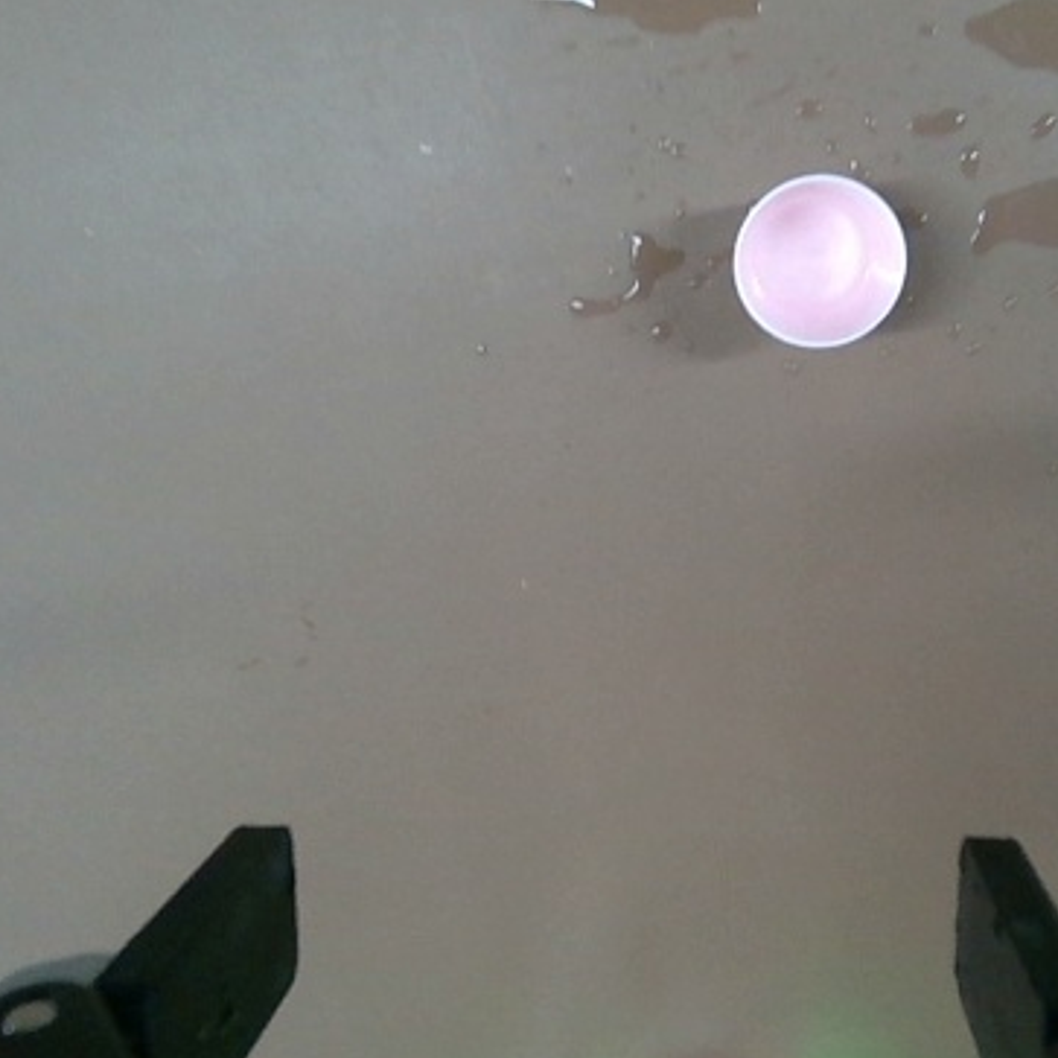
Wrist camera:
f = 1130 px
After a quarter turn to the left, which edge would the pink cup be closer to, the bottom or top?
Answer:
top
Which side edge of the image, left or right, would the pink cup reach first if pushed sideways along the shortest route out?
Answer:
right
